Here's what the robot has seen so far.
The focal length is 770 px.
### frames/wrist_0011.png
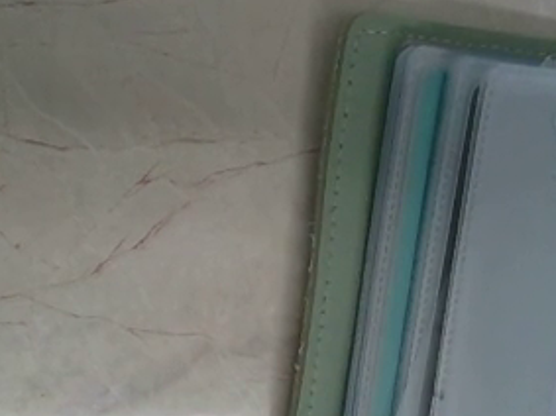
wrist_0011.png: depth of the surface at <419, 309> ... 15.1 centimeters
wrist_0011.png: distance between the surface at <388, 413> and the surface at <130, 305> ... 5.7 centimeters
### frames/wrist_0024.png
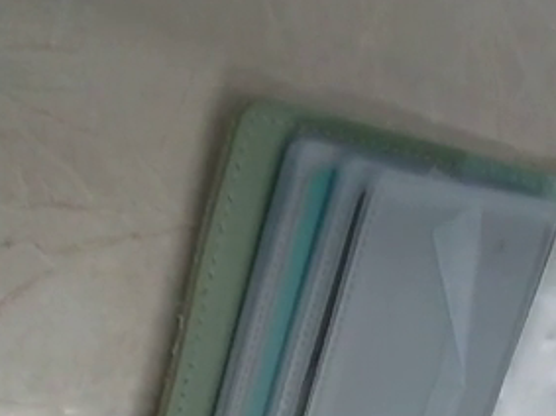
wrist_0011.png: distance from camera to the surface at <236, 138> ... 14.7 centimeters
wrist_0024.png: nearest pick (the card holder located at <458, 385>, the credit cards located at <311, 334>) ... The credit cards
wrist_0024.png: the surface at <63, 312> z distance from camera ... 13.6 centimeters
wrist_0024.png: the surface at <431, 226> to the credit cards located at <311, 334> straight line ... 3.1 centimeters
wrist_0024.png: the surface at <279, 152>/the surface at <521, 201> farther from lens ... The surface at <521, 201>
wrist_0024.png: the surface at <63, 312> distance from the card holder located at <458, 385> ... 8.9 centimeters
